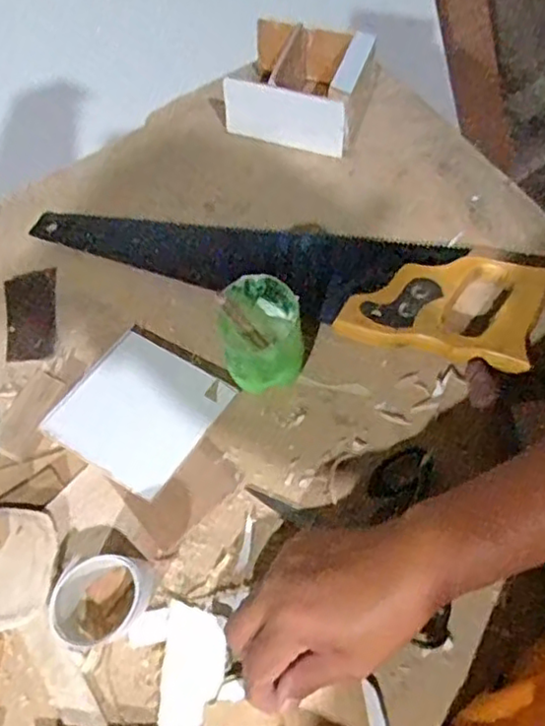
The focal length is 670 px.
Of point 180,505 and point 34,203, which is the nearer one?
point 180,505

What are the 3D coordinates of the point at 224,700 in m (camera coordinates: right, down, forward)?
(-0.028, 0.199, 0.383)

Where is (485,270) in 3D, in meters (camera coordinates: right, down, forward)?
(0.163, -0.070, 0.507)

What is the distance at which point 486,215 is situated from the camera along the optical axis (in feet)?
1.800

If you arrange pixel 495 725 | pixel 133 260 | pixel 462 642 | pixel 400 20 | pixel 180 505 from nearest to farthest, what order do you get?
pixel 495 725
pixel 462 642
pixel 180 505
pixel 133 260
pixel 400 20

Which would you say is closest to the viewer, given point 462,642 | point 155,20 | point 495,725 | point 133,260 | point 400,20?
point 495,725

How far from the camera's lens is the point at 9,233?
1.889 feet

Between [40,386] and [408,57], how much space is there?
3.434ft

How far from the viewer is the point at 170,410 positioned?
47.4cm

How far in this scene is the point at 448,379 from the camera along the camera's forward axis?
47.1 cm

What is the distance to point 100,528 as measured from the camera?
0.439 metres

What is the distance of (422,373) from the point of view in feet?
1.590

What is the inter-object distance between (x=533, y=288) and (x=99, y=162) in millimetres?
390

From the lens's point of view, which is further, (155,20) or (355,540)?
(155,20)

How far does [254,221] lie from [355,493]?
25.8 cm

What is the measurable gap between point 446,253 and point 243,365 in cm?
19.1

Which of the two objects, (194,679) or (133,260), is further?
(133,260)

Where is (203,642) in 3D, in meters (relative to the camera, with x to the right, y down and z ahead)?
(-0.042, 0.171, 0.400)

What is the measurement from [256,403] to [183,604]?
14.5 centimetres

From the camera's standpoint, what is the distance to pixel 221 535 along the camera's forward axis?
437 mm

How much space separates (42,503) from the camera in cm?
45.0

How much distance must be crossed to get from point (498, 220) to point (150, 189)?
298 mm

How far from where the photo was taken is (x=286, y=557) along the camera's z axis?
36.4cm
